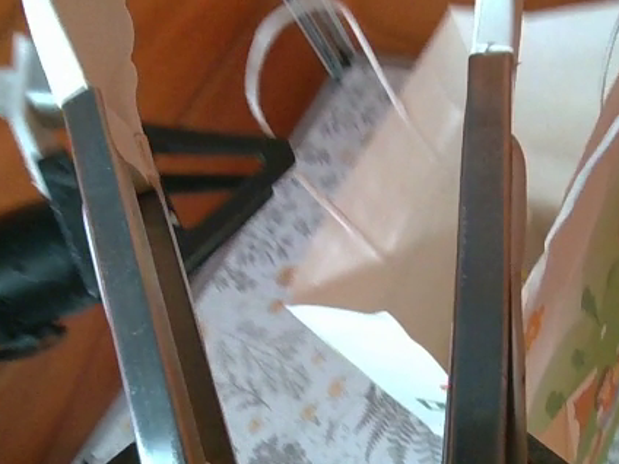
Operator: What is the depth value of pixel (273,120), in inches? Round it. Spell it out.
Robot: Thirty-two inches.
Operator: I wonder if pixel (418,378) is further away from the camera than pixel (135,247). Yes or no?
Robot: Yes.
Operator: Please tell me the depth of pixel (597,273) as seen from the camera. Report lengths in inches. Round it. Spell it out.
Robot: Twelve inches.
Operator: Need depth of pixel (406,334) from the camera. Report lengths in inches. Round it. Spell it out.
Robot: Nine inches.
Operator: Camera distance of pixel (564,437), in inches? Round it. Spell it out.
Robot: Twelve inches.
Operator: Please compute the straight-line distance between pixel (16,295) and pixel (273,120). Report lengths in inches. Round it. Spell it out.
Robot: Twenty-four inches.
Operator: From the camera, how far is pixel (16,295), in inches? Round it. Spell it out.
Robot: Ten inches.
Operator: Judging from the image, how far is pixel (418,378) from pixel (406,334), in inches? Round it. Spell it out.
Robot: Two inches.
